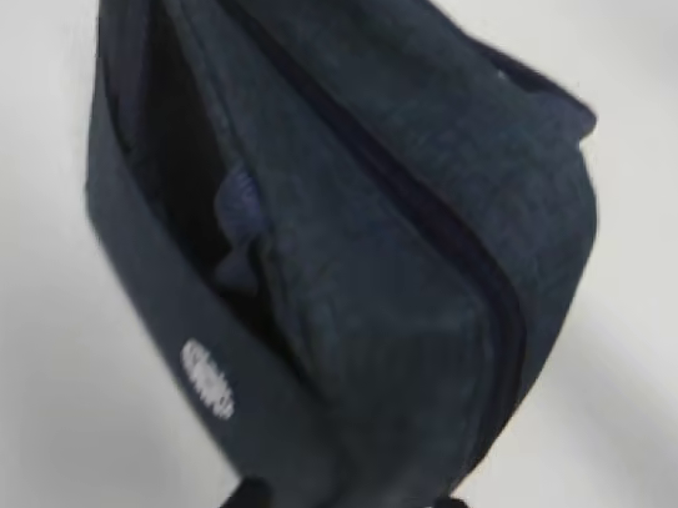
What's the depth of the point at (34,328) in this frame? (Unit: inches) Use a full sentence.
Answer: The estimated depth of the point at (34,328) from the camera is 11.3 inches.
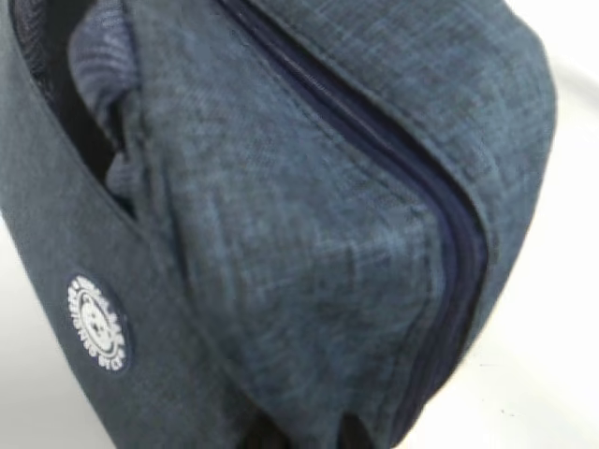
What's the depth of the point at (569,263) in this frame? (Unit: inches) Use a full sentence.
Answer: The estimated depth of the point at (569,263) from the camera is 10.7 inches.
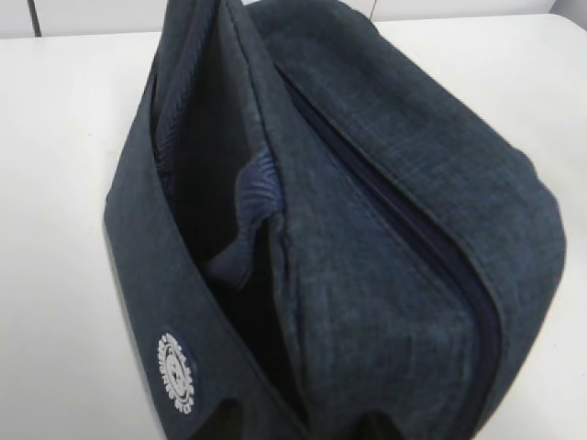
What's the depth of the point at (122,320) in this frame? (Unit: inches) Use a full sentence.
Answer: The estimated depth of the point at (122,320) from the camera is 9.8 inches.
